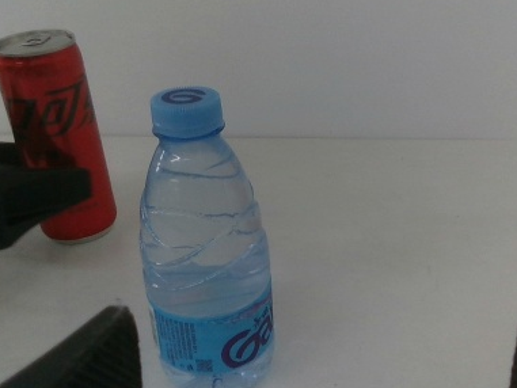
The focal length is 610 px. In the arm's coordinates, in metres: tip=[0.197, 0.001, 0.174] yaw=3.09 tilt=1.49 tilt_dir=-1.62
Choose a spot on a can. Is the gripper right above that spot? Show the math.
Can: at (57, 136)
Spot straight below the gripper: below the picture
Error right in the picture ≈ -0.173 m
Error up in the picture ≈ 0.308 m
Picture right, in the arm's axes = (cos(yaw), sin(yaw)) = (cos(3.09), sin(3.09)) = (-0.999, 0.052)
Picture up, in the arm's axes = (-sin(yaw), cos(yaw)) = (-0.052, -0.999)
Move = error right × picture right + error up × picture up = -0.173 × (-0.999, 0.052) + 0.308 × (-0.052, -0.999) = (0.157, -0.317) m
New position = tip + move = (0.197, 0.001) + (0.157, -0.317) = (0.354, -0.316) m
Distance to move = √(0.157² + (-0.317)²) = 0.354 m
Lined up (within 0.02 m)? 0.354 ≥ 0.02, so no
